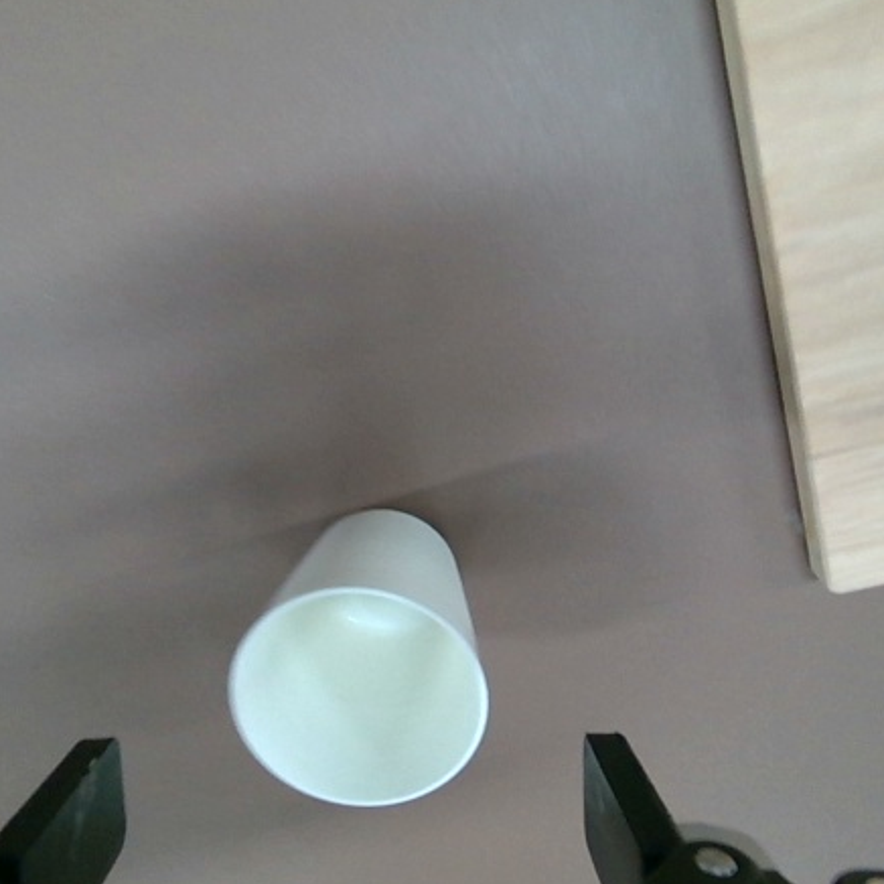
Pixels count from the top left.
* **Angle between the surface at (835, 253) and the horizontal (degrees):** 1
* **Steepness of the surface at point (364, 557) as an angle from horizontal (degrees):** 82
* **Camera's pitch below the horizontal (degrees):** 72
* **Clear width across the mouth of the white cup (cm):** 7.1
